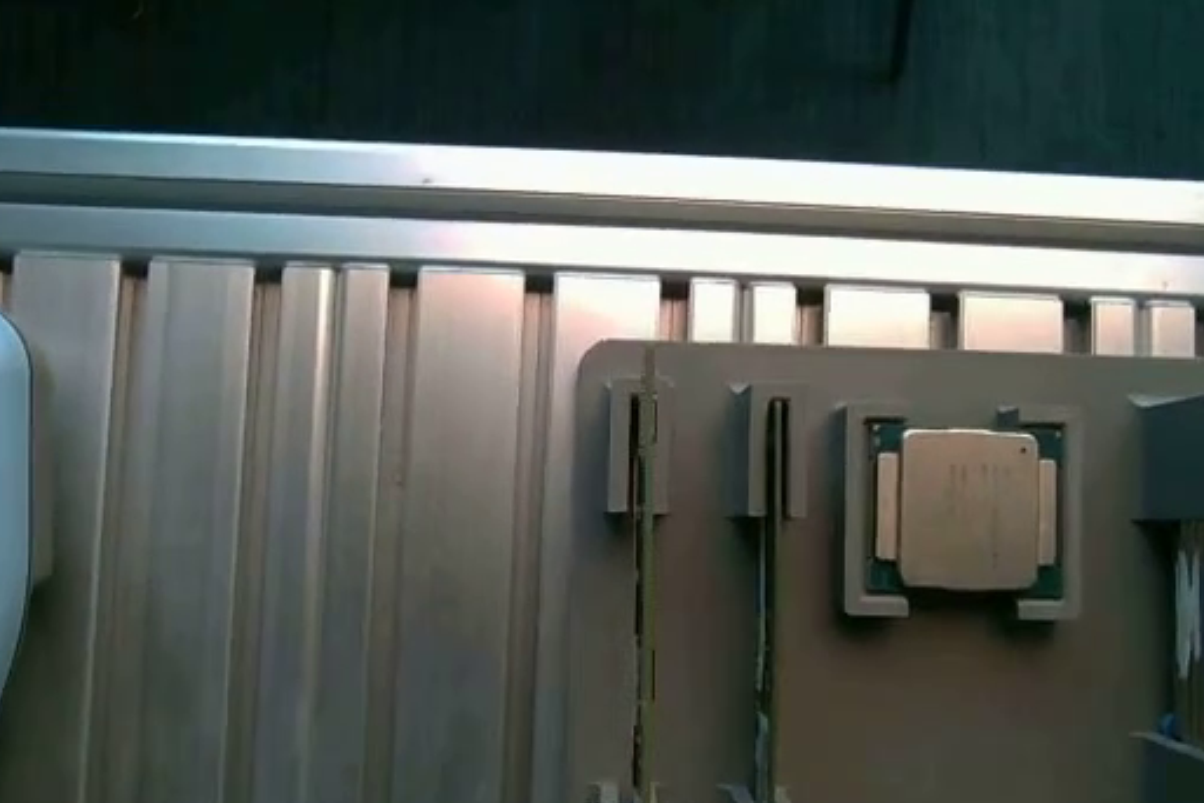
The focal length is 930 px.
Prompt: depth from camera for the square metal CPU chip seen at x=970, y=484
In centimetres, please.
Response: 24.7

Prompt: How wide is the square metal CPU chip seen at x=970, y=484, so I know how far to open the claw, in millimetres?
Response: 38

